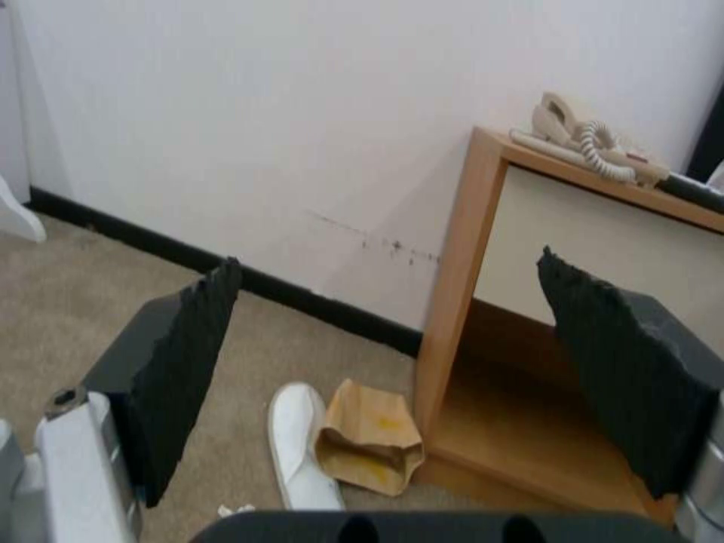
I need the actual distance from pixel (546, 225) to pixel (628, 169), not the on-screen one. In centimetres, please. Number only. 10.9
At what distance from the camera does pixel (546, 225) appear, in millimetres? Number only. 476
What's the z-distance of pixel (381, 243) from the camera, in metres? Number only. 0.865
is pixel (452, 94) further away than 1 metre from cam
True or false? False
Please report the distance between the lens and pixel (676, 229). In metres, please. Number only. 0.452
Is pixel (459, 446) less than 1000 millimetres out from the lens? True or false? True
